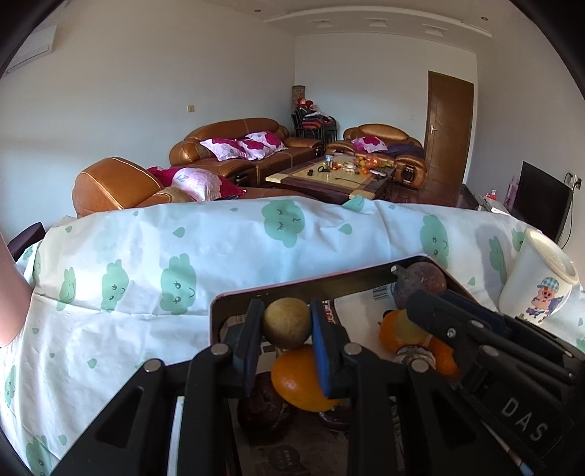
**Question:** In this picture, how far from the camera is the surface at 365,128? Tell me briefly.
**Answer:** It's 323 cm away.

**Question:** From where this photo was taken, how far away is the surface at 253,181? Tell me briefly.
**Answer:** I'd estimate 213 cm.

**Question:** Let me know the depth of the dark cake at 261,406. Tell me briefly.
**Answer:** 10 cm.

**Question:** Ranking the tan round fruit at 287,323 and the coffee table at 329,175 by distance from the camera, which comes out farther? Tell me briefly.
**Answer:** Looks like the coffee table.

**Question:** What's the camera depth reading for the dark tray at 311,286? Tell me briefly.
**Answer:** I'd estimate 17 cm.

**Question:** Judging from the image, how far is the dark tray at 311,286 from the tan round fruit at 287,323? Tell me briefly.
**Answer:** It's about 7 cm.

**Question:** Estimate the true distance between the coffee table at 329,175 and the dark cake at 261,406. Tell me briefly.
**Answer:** My estimate is 167 cm.

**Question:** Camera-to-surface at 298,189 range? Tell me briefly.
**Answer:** 146 cm, roughly.

